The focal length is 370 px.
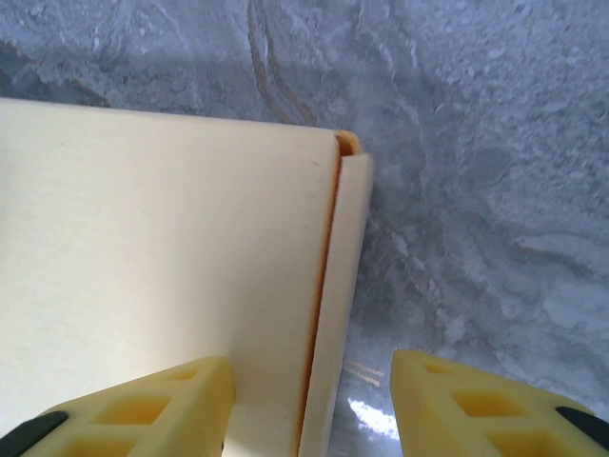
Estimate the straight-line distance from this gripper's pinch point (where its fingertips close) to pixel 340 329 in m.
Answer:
0.016

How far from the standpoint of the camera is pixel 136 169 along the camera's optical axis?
97mm

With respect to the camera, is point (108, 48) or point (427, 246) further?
point (108, 48)

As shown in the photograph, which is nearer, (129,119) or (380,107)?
(129,119)

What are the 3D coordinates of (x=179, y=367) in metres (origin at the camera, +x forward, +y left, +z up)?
(0.083, 0.028, -0.031)

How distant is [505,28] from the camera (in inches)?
4.24

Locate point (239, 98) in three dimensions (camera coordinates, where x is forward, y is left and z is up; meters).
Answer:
(0.131, 0.023, 0.046)

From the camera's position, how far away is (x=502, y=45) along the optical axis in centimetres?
10.8

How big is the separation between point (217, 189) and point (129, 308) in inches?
1.59

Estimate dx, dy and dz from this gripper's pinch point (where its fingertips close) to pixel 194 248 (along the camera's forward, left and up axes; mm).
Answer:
(1, 29, 31)

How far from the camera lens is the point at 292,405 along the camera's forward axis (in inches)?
3.43

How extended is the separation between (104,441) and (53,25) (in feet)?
0.535

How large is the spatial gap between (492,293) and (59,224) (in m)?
0.129

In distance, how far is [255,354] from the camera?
0.090 meters

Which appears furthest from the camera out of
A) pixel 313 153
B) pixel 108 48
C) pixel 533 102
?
pixel 108 48

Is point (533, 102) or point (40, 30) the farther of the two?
point (40, 30)

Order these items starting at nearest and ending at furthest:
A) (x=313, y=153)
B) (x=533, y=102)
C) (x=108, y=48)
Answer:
(x=313, y=153)
(x=533, y=102)
(x=108, y=48)

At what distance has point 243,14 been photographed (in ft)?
0.421

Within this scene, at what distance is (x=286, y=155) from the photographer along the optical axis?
0.287ft

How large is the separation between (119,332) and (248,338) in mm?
38

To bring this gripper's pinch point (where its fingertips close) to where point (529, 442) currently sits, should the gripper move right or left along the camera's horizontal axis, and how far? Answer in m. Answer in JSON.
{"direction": "right", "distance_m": 0.035}

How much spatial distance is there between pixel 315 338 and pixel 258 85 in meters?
0.088

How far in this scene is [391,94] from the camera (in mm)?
117

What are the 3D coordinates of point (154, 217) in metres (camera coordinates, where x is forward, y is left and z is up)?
(0.096, 0.039, 0.003)

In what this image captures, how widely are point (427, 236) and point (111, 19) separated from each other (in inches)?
5.62

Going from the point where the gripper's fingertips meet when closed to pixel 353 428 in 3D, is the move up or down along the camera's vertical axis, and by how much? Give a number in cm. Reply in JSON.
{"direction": "down", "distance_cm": 3.4}

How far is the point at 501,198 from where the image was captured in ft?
0.364
